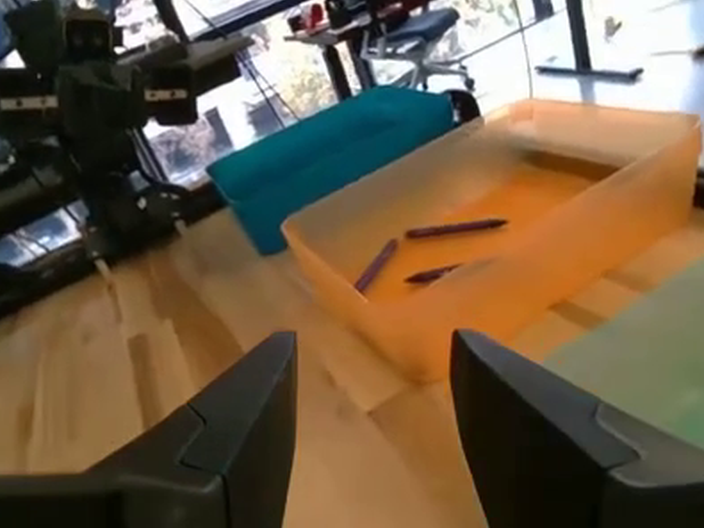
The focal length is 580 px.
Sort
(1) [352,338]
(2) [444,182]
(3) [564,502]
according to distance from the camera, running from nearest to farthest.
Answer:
(3) [564,502]
(1) [352,338]
(2) [444,182]

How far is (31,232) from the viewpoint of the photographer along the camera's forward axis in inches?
40.47

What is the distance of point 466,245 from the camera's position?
478 mm

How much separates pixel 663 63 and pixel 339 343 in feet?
11.468

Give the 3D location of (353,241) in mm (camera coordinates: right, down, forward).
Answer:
(1, -20, 503)

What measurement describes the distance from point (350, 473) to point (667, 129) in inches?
12.44

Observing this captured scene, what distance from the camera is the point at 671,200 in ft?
1.284

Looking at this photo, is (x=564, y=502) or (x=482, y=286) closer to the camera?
(x=564, y=502)

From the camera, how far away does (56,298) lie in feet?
2.240

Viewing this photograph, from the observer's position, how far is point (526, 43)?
4029 mm

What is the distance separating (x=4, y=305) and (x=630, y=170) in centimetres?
68.9

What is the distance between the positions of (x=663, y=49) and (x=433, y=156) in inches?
138.16

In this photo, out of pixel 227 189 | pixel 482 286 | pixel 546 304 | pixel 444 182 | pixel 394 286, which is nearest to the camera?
pixel 482 286

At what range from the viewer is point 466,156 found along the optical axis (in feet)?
1.722

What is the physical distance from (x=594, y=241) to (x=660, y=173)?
6.1 cm

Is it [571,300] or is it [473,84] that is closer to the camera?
[571,300]

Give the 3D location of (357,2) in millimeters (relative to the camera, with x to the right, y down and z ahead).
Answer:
(21, -1130, 2479)

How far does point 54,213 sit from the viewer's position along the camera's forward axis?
103.2cm

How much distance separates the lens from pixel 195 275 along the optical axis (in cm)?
61.1

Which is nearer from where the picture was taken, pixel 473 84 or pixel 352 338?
pixel 352 338

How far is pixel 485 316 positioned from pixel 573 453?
0.963ft

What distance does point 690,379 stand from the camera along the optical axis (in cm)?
29.6

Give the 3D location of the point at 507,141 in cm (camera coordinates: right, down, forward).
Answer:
(14.3, -11.3, 54.0)
